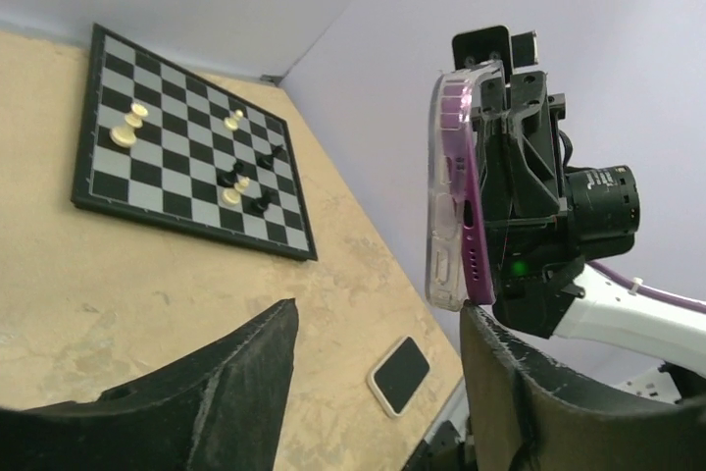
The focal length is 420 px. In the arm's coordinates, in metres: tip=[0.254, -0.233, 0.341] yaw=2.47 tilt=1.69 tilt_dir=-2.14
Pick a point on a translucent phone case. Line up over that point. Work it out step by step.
Translucent phone case: pixel (458, 280)
Where the gripper would land: (377, 308)
Gap right in the picture: about 0.004 m
Gap up in the picture: about -0.007 m, after correcting for the viewing angle (in raw pixels, the point is above the landing spot)
Picture right, in the arm's axes = (cos(yaw), sin(yaw)) = (cos(2.47), sin(2.47)) = (-0.783, 0.622)
Picture up, in the arm's axes = (-sin(yaw), cos(yaw)) = (-0.622, -0.783)
Move = gap right * picture right + gap up * picture up = 0.004 * (-0.783, 0.622) + (-0.007) * (-0.622, -0.783) = (0.001, 0.008) m
New position = tip + move = (0.254, -0.233) + (0.001, 0.008) = (0.255, -0.225) m
Distance to move = sqrt(0.001^2 + 0.008^2) = 0.008 m
Lined up before the move (within 0.02 m)? 0.008 < 0.02, so yes
